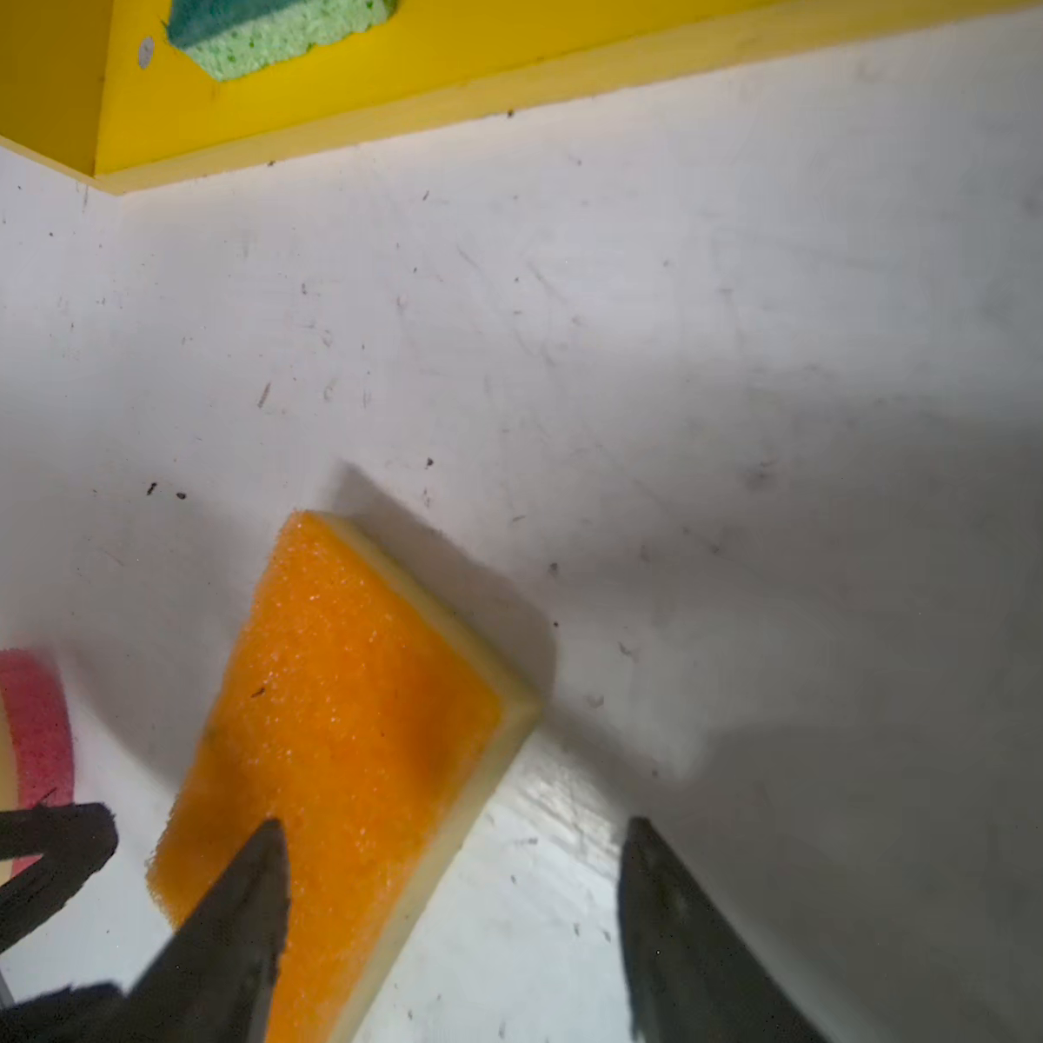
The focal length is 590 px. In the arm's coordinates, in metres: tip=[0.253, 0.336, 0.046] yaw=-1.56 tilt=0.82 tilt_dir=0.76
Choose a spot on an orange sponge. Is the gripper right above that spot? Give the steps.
Orange sponge: at (345, 722)
Going straight down, the gripper lands at: (542, 788)
Gap right in the image ≈ -0.036 m
Gap up in the image ≈ 0.011 m
Image right, in the arm's axes = (cos(yaw), sin(yaw)) = (cos(-1.56), sin(-1.56)) = (0.011, -1.000)
Image up, in the arm's axes = (-sin(yaw), cos(yaw)) = (1.000, 0.011)
Move = gap right × image right + gap up × image up = -0.036 × (0.011, -1.000) + 0.011 × (1.000, 0.011) = (0.011, 0.036) m
Goal = tip + move = (0.253, 0.336) + (0.011, 0.036) = (0.264, 0.372) m
Distance to move = √(0.011² + 0.036²) = 0.038 m
Lined up (within 0.02 m)? 0.038 ≥ 0.02, so no
